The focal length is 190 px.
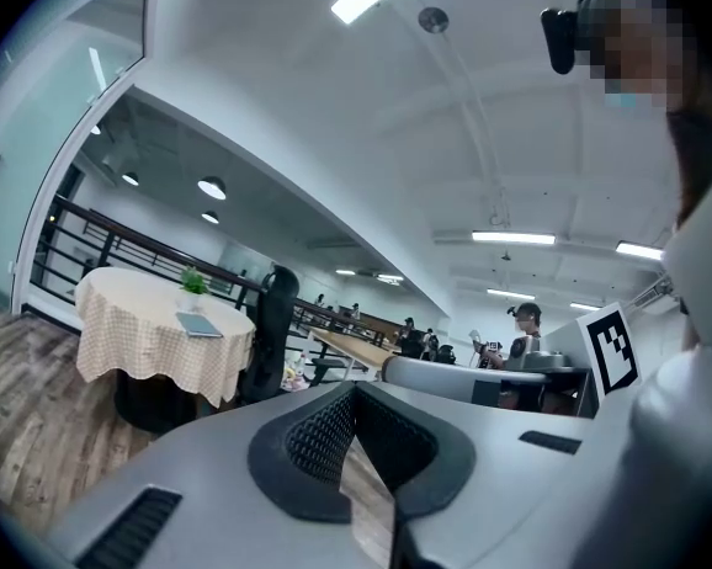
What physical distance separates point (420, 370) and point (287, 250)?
6490 mm

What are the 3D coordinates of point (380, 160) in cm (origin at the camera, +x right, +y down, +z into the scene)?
(39.5, -203.2, 272.2)

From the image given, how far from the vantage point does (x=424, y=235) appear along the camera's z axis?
12.992ft

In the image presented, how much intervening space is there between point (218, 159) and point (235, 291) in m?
3.721

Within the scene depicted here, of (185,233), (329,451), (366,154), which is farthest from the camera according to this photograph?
(185,233)

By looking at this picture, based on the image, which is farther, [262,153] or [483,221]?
[483,221]

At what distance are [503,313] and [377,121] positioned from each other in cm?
572.4

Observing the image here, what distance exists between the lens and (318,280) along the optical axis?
20.606 ft

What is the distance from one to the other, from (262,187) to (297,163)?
255.7 cm

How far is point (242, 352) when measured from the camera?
2.833 ft

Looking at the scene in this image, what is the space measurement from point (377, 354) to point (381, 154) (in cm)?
299.6

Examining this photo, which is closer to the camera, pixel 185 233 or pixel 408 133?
pixel 408 133

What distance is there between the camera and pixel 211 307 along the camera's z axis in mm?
1033

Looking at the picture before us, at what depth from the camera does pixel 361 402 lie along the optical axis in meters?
0.093

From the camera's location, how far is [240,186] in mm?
3839

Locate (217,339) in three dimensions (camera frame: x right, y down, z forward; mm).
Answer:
(-602, 237, 680)

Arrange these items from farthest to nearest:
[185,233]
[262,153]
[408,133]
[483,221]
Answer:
[185,233], [483,221], [408,133], [262,153]

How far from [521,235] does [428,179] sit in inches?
68.39

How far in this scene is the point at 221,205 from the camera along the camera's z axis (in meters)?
4.488

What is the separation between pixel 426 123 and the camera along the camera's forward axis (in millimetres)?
1959

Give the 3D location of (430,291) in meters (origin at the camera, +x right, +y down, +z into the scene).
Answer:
(1.835, 0.164, 4.402)

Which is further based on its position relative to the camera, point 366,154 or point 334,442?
point 366,154

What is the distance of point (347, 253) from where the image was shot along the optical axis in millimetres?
5864
